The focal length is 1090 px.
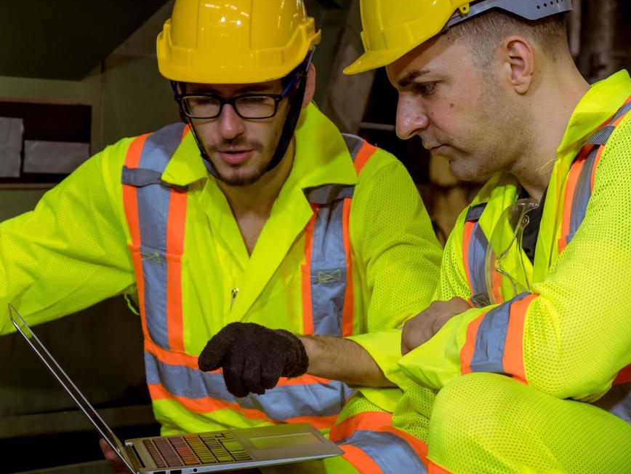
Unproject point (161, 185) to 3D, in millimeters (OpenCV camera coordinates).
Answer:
(-329, -110, 2306)

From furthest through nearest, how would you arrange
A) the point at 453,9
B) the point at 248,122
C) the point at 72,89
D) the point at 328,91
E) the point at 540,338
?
the point at 328,91 > the point at 72,89 > the point at 248,122 > the point at 453,9 > the point at 540,338

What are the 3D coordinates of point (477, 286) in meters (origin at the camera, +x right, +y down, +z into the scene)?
(0.30, 0.09, 2.03)

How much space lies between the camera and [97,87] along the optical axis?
2.66 meters

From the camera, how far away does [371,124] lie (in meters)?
3.48

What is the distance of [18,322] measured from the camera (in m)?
2.19

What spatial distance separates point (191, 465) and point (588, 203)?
709mm

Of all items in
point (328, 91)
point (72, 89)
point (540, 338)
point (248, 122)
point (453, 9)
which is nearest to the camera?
point (540, 338)

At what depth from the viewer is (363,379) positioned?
2047 mm

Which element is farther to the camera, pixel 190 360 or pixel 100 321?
pixel 100 321

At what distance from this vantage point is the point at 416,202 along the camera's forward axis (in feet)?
7.54

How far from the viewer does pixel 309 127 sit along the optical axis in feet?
7.71

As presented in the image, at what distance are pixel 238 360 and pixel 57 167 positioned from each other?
1.02 metres

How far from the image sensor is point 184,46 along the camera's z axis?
2.21 metres

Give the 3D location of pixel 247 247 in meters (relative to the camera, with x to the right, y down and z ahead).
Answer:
(-0.15, 0.02, 2.31)

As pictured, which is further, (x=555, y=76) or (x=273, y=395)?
(x=273, y=395)

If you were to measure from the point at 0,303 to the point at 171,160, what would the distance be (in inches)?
18.8

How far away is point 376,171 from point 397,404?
1.70 ft

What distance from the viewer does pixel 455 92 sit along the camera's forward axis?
1851 mm

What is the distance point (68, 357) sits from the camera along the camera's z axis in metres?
2.70

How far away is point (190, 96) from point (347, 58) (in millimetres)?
1151

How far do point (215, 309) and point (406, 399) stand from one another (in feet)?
1.56

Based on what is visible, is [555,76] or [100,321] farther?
[100,321]
